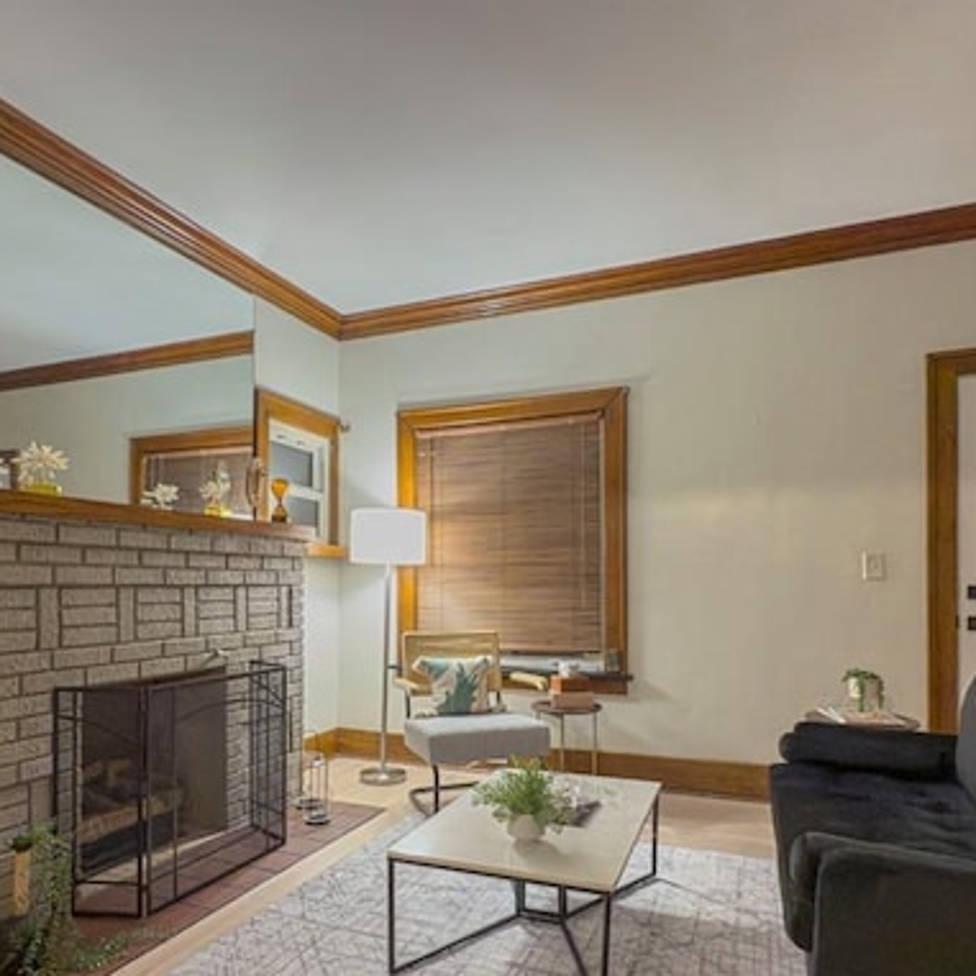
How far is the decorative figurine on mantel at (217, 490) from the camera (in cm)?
350.6
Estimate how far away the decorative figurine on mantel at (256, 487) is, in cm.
373.0
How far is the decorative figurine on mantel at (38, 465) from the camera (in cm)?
255.1
